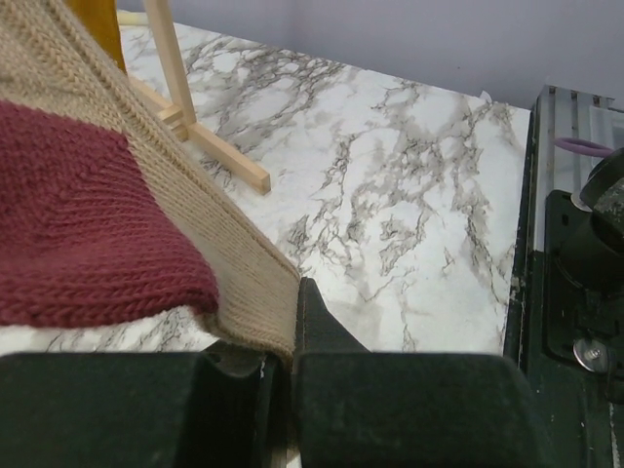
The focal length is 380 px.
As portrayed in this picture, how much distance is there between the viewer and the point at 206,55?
1.892 ft

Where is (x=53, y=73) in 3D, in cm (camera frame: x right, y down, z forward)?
(-5.1, -3.2, 7.3)

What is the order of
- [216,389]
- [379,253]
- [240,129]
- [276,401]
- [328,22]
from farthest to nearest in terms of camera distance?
1. [328,22]
2. [240,129]
3. [379,253]
4. [276,401]
5. [216,389]

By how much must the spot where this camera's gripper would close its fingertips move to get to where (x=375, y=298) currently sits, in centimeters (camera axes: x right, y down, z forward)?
(6.1, 3.5, 19.5)

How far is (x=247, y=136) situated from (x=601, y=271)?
0.391 metres

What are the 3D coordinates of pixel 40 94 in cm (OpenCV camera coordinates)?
(-5.1, -2.7, 7.1)

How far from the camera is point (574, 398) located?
296 millimetres

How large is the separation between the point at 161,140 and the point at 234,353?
0.168 feet

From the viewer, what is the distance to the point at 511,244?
38.6cm

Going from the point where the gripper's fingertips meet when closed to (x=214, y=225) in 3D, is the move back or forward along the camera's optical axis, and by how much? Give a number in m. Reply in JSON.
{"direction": "back", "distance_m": 0.054}

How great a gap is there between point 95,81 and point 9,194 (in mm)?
31

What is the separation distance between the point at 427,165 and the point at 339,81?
0.195m

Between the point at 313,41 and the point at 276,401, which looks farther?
the point at 313,41

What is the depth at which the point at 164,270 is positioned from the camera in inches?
2.70

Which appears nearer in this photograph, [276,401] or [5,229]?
[5,229]

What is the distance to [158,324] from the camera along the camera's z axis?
32.3 cm

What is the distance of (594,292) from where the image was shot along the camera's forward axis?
1.111 ft

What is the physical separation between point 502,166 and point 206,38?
19.17 inches

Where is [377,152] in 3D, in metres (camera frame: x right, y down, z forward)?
(0.075, -0.104, 0.459)

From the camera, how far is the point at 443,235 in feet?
1.279

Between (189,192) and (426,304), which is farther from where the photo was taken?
(426,304)

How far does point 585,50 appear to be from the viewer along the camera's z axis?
1.616 ft

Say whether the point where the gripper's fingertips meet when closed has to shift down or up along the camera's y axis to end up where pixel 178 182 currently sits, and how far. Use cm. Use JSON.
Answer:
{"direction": "up", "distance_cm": 3.2}

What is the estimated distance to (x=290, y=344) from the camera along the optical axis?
0.295 feet

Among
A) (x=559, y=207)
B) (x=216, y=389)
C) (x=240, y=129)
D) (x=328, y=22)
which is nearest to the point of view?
(x=216, y=389)

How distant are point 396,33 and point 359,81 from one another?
0.311ft

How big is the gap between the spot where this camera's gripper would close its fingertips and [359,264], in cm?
22.2
